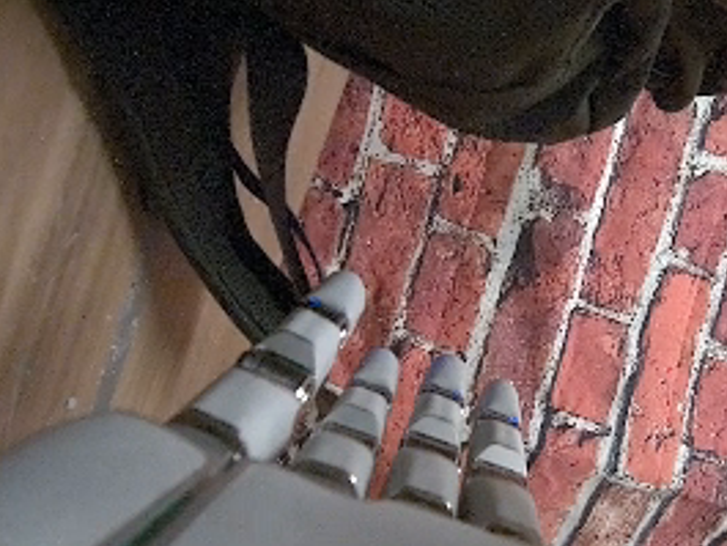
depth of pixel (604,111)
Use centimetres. 20.9 centimetres
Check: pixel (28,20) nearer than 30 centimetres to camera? Yes
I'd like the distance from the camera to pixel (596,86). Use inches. 7.5 inches
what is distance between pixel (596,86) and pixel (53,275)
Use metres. 0.185 metres
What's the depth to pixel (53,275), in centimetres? 22.9 centimetres
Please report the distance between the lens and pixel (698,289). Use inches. 20.1 inches
